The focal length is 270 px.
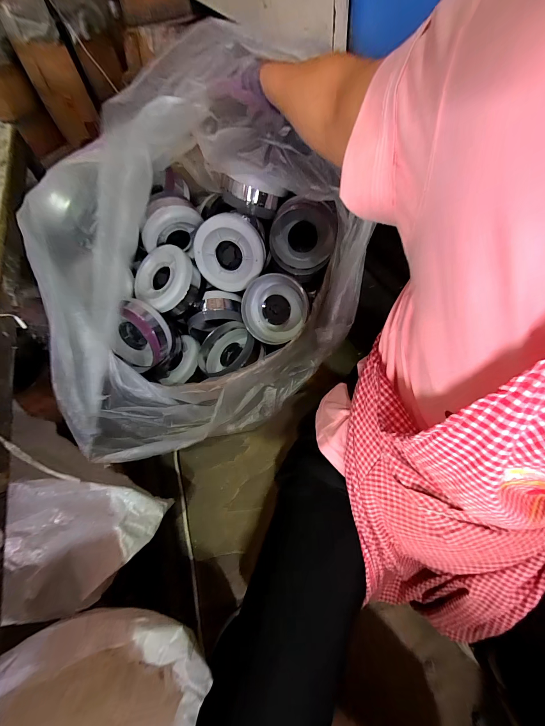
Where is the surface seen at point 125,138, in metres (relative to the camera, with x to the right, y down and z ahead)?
(-0.262, -0.395, 0.530)

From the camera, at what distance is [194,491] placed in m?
0.803

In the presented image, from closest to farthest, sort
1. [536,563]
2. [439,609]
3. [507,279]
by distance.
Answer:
[507,279], [536,563], [439,609]

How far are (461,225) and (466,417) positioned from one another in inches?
4.48

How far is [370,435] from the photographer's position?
349 millimetres

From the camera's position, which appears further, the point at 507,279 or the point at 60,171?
the point at 60,171

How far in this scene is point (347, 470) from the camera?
363 millimetres

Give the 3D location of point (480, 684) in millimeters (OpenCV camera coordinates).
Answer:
(458, 715, 538)

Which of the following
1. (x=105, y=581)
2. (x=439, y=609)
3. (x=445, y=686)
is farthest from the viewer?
(x=445, y=686)

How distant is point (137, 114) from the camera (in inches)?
20.50

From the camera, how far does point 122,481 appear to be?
26.34 inches

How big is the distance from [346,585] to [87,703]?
0.503m

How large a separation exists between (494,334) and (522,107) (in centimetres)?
10.2

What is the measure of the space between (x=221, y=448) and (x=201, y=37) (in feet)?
2.896

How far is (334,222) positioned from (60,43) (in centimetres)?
233.2

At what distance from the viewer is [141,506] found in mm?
538

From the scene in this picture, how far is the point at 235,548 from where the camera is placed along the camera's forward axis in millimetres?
716

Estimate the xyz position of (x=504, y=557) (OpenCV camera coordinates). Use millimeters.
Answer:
(274, 233, 299)

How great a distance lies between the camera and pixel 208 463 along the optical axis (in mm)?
842

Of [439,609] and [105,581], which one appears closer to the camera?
[439,609]

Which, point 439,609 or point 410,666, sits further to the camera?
point 410,666

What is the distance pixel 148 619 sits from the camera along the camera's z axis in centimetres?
44.1

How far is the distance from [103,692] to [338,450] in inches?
24.05
